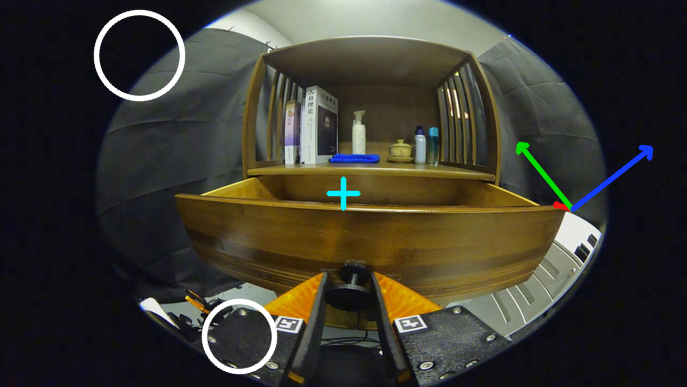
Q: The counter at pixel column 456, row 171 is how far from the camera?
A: The depth is 30 cm.
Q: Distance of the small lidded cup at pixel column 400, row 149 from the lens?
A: Roughly 50 cm.
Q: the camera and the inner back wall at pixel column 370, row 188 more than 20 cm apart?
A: yes
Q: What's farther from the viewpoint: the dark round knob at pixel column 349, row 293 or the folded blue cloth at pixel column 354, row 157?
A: The farther one is the folded blue cloth.
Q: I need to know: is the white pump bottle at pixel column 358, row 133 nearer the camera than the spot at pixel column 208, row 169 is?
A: yes
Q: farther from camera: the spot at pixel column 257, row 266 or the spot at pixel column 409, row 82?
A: the spot at pixel column 409, row 82
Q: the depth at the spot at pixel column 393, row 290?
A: Looks like 11 cm.
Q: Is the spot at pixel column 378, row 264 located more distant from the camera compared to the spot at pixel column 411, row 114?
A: no
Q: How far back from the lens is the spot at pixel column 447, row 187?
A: Approximately 41 cm.
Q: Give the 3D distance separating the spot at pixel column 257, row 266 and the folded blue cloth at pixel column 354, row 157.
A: Roughly 42 cm.
